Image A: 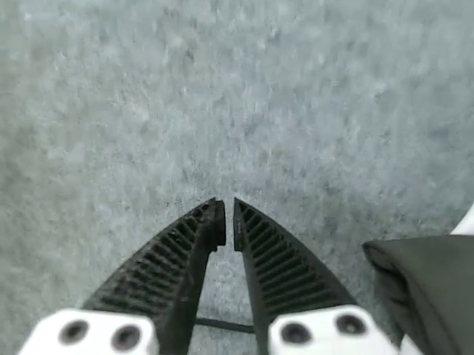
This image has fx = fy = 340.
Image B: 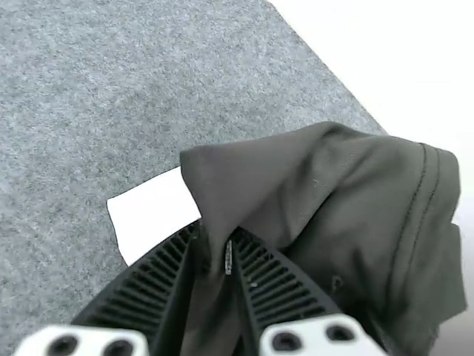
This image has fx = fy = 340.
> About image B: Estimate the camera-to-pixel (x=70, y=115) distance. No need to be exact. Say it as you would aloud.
Thirteen inches
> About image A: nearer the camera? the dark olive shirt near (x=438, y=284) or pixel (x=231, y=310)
The dark olive shirt near (x=438, y=284)
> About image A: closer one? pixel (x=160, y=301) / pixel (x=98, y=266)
Pixel (x=160, y=301)
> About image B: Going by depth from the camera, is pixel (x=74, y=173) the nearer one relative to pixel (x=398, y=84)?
Yes
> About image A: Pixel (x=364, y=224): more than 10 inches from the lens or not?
No
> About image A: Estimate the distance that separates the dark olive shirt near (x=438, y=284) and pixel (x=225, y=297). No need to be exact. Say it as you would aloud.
Four inches
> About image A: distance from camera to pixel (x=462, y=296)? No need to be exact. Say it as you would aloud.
Five inches
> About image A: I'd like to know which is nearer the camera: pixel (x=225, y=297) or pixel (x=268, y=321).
Pixel (x=268, y=321)
